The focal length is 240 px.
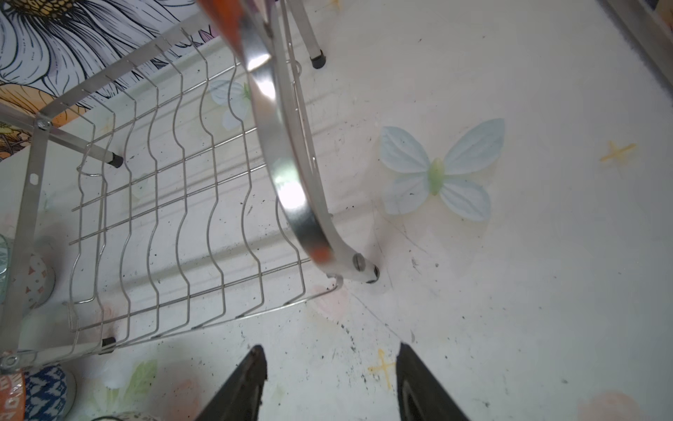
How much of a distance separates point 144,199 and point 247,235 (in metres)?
0.168

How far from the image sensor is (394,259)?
0.664 ft

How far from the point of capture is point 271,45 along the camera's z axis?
3.19 inches

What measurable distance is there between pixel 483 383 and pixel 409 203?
13.6cm

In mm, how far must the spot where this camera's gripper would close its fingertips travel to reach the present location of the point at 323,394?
132

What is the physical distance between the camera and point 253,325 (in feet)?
0.744

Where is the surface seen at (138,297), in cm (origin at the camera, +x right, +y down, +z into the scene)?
(-22.2, 8.0, 27.3)

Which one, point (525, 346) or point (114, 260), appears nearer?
point (525, 346)

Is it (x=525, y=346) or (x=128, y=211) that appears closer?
(x=525, y=346)

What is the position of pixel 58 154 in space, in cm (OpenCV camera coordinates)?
(-44.5, -10.7, 38.7)

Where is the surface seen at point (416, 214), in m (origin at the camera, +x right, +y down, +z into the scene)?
(0.076, -0.006, 0.205)

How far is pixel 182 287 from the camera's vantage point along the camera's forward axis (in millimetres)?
258

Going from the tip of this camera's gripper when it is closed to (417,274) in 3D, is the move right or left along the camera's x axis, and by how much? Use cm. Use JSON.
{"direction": "right", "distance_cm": 7.4}

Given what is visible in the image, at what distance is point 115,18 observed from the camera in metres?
0.309

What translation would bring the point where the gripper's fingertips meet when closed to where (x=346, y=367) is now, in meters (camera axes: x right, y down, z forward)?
(0.015, 0.062, 0.102)

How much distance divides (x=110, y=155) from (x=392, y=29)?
0.387 metres

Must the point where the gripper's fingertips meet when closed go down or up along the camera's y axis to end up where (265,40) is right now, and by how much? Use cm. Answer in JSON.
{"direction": "up", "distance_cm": 10.8}

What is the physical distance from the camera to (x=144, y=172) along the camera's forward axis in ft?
1.032

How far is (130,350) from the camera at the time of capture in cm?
26.1

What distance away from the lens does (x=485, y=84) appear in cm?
21.1

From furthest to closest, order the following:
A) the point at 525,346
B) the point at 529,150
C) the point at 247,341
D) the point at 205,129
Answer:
the point at 205,129 > the point at 247,341 > the point at 529,150 > the point at 525,346

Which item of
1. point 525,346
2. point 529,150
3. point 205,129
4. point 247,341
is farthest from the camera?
point 205,129

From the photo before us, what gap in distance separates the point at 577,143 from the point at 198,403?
0.389 meters

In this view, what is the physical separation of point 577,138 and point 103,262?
50.7cm

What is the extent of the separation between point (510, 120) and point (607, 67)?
0.076 m

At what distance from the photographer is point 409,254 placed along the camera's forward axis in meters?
0.200

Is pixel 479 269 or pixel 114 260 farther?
pixel 114 260
